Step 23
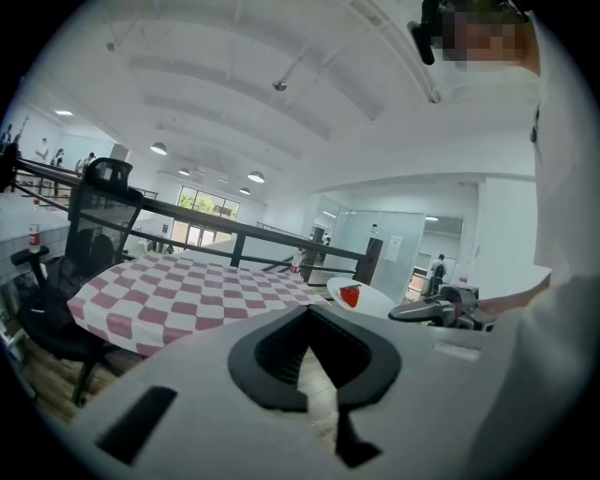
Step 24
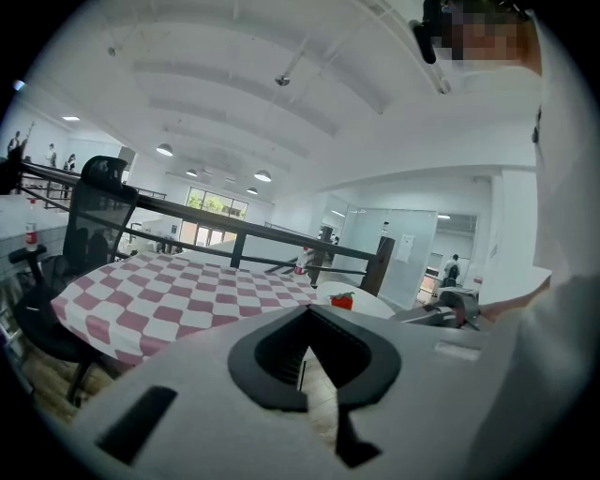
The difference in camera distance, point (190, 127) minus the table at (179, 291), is 2.9 meters.
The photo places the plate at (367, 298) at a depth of 0.3 meters.
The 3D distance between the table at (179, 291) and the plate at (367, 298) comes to 0.7 meters.
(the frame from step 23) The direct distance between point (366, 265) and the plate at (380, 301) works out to 1.9 meters.
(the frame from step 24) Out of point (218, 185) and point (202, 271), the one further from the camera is point (218, 185).
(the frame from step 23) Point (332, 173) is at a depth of 3.0 meters.
